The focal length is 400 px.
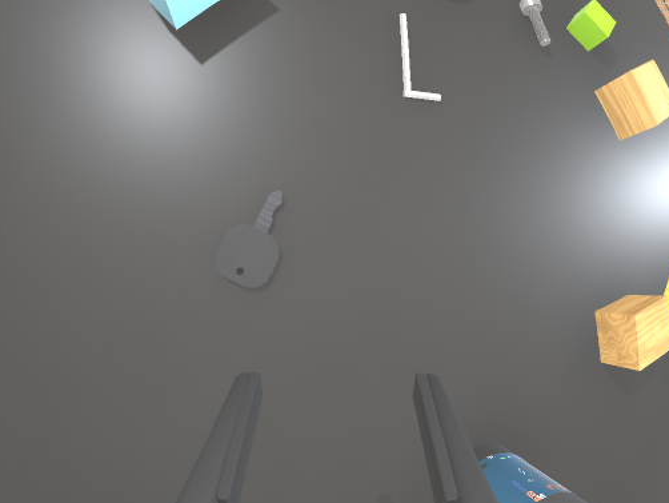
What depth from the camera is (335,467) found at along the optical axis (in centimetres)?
18.6

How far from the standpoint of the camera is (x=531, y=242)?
20.8 cm

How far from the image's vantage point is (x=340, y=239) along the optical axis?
19.3 centimetres

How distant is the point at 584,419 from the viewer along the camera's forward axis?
20.8 centimetres

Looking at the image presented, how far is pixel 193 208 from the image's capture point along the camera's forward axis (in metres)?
0.184

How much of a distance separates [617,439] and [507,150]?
21.5 cm

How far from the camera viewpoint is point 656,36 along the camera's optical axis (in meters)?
0.244

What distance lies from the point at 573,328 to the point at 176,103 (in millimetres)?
256

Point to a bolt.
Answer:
(532, 11)

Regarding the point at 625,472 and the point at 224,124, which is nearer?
the point at 224,124

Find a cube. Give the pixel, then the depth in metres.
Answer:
[633, 331], 0.181 metres

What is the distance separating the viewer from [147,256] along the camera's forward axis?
179mm

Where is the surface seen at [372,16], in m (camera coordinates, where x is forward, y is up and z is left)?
(0.203, 0.134, -0.022)

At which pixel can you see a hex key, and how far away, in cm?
(407, 66), 20.0 cm

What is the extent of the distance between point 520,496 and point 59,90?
30.7cm

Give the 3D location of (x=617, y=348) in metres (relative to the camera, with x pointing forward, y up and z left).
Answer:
(0.195, -0.060, -0.169)

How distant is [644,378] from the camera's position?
0.218 meters
